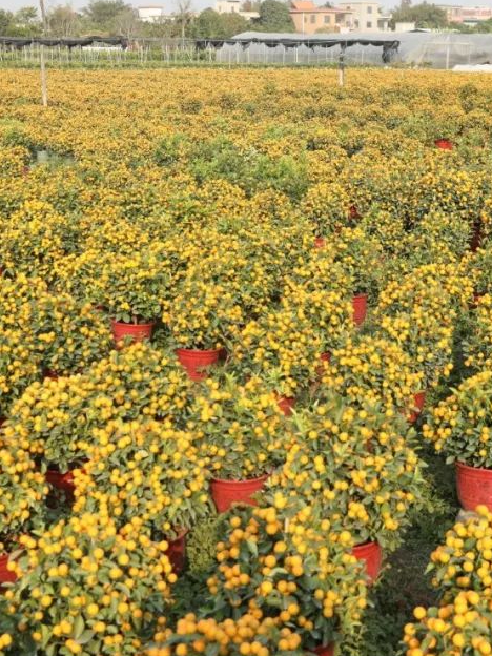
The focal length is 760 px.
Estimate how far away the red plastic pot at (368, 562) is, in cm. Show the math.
Opposite edges: (370, 541), (370, 584)
Physical span ≈ 27.9 cm
Span in the image = 584 - 541 = 43 px
Distance = focal length * physical span / span in the image = 760 * 27.9 / 43 = 493.1 cm
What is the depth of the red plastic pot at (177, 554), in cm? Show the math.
Opposite edges: (179, 534), (179, 574)
Physical span ≈ 26.7 cm
Span in the image = 574 - 534 = 40 px
Distance = focal length * physical span / span in the image = 760 * 26.7 / 40 = 507.3 cm
